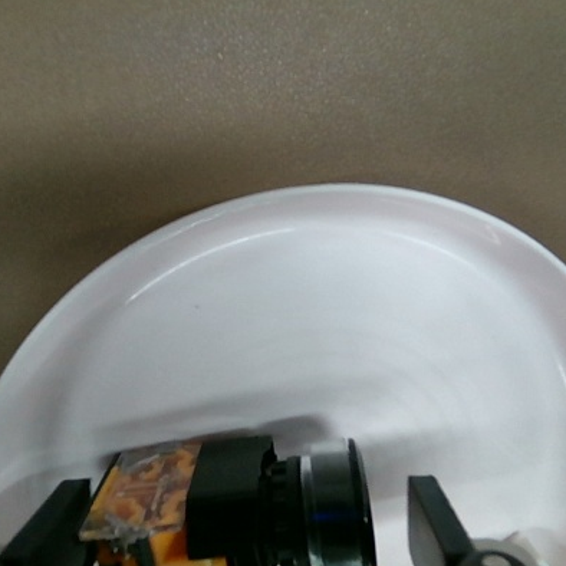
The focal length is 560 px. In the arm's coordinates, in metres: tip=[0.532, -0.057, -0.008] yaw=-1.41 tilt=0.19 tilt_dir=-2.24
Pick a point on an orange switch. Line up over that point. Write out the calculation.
Orange switch: at (233, 522)
Where the gripper would land: (249, 489)
Gap right in the image ≈ -0.006 m
Gap up in the image ≈ 0.017 m, after correcting for the viewing angle (in raw pixels, the point is below the landing spot)
Image right, in the arm's axes = (cos(yaw), sin(yaw)) = (cos(-1.41), sin(-1.41)) = (0.160, -0.987)
Image up, in the arm's axes = (-sin(yaw), cos(yaw)) = (0.987, 0.160)
Move = gap right · image right + gap up · image up = -0.006 · (0.160, -0.987) + 0.017 · (0.987, 0.160) = (0.016, 0.009) m
New position = tip + move = (0.532, -0.057) + (0.016, 0.009) = (0.548, -0.048) m
Distance to move = √(0.016² + 0.009²) = 0.018 m
Lined up to begin with (within 0.02 m)? 0.018 < 0.02, so yes
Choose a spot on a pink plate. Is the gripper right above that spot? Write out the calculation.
Pink plate: at (326, 313)
Where the gripper would land: (249, 489)
Gap right in the image ≈ 0.022 m
Gap up in the image ≈ 0.054 m
Image right, in the arm's axes = (cos(yaw), sin(yaw)) = (cos(-1.41), sin(-1.41)) = (0.160, -0.987)
Image up, in the arm's axes = (-sin(yaw), cos(yaw)) = (0.987, 0.160)
Move = gap right · image right + gap up · image up = 0.022 · (0.160, -0.987) + 0.054 · (0.987, 0.160) = (0.057, -0.013) m
New position = tip + move = (0.532, -0.057) + (0.057, -0.013) = (0.589, -0.070) m
Distance to move = √(0.057² + (-0.013)²) = 0.058 m
Lined up (within 0.02 m)? 0.058 ≥ 0.02, so no
